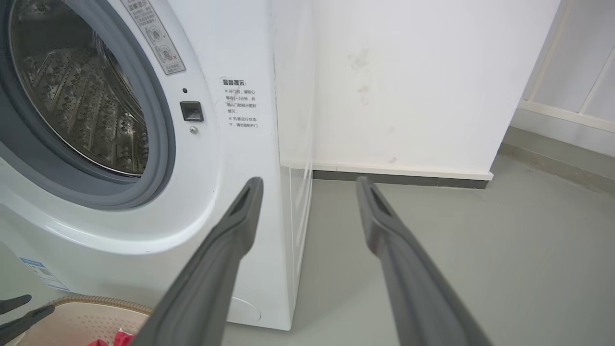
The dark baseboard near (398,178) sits 94.6 centimeters from the camera.
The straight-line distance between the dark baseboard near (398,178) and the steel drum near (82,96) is 102.1 centimeters.
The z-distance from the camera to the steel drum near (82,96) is 57.0 centimeters.
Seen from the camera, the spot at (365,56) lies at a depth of 74.6 centimeters.
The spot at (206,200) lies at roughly 32.8 centimeters from the camera.
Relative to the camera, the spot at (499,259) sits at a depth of 65.5 centimeters.
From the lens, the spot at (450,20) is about 66.7 centimeters away.
